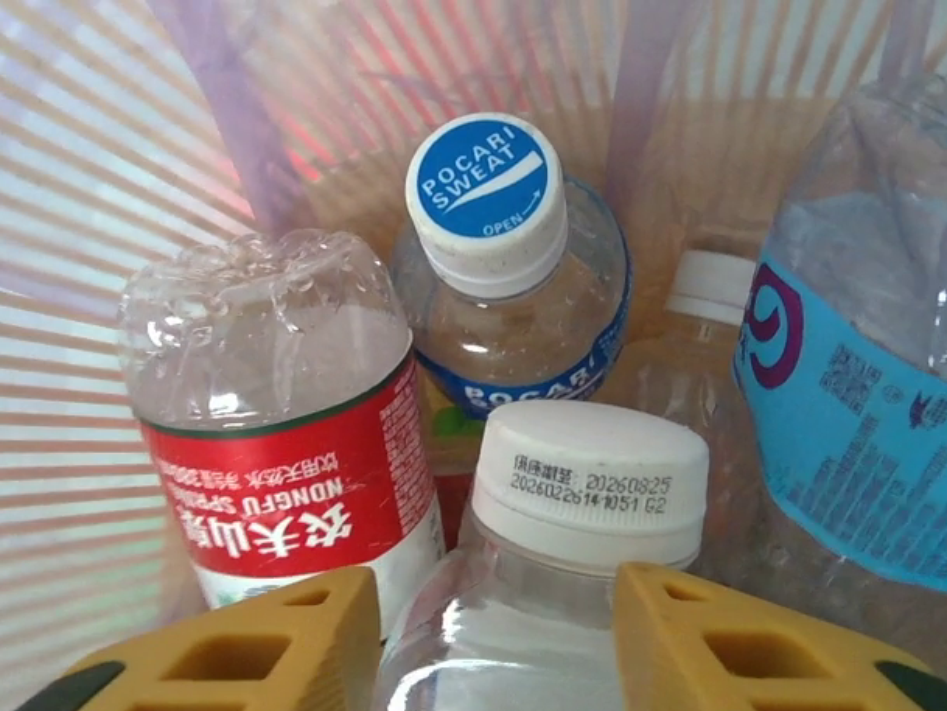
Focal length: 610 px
From the camera's angle, does the white cap at (x=591, y=483) head right if it's pushed away from the red label at (x=288, y=486)?
A) yes
B) no
Answer: A
In image pixel coordinates, with x growing rightward, does the white cap at (x=591, y=483) have a smaller x value than the red label at (x=288, y=486)?
A) no
B) yes
Answer: A
